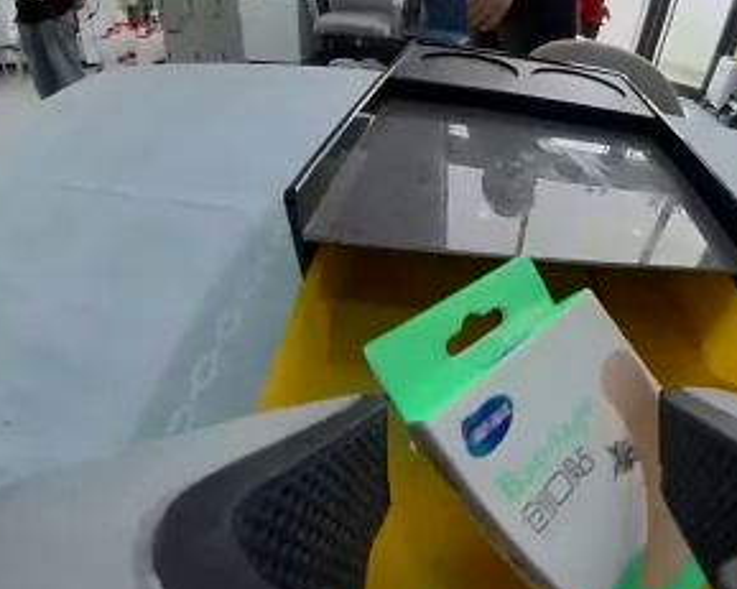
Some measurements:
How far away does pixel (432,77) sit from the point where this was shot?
About 9.2 in from the camera.
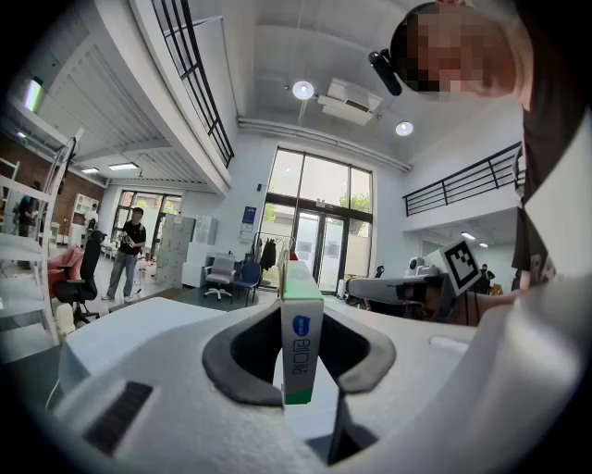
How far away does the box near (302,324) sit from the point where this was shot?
About 3.7 in from the camera.
